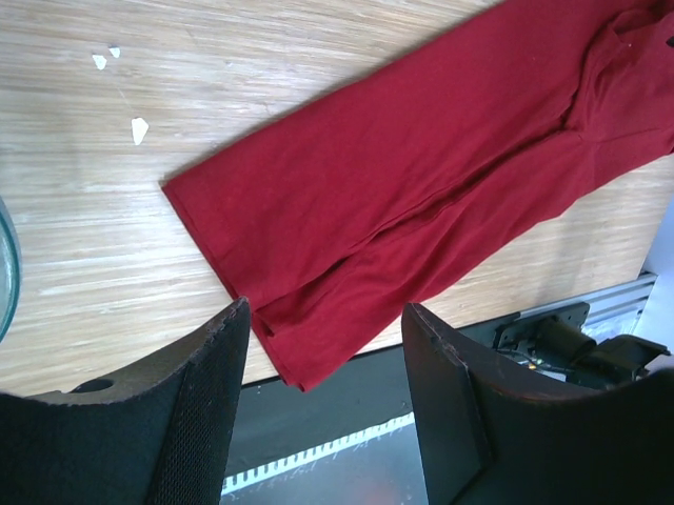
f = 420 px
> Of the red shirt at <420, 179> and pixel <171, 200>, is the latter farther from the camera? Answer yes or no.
No
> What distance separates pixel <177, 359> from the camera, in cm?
Approximately 8.8 cm
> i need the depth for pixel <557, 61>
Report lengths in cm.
Approximately 39.4 cm
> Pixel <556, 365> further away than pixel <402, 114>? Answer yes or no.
Yes
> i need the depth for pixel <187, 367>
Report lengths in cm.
Approximately 8.4 cm
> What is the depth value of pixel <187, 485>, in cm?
Approximately 8.3 cm
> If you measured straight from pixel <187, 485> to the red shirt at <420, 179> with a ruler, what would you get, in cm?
Approximately 32.3 cm
